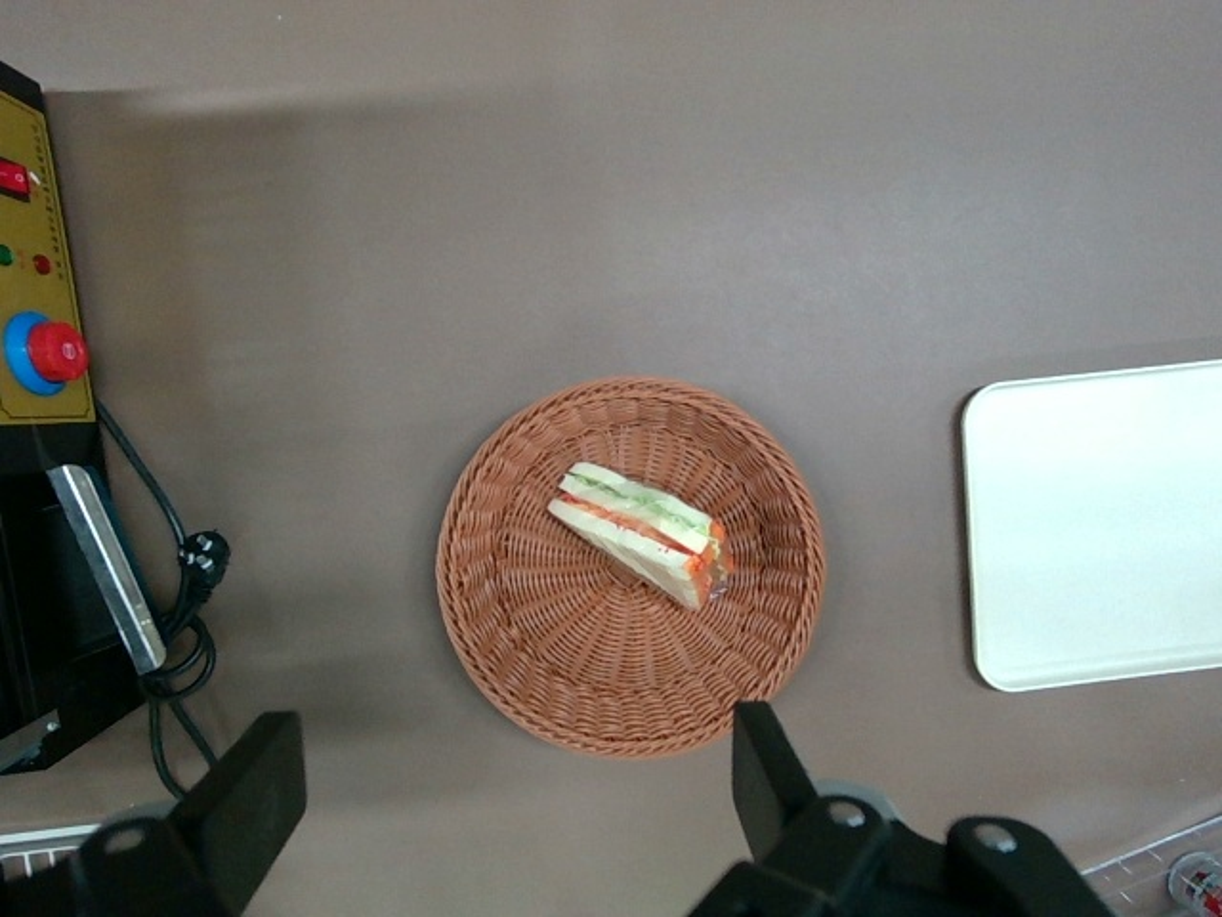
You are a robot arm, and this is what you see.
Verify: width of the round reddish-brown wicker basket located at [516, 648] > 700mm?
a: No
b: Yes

a

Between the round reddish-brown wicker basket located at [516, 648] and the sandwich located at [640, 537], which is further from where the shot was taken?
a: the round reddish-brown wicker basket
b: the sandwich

a

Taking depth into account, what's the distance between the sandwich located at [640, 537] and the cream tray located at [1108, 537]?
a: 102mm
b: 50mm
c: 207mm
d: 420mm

d

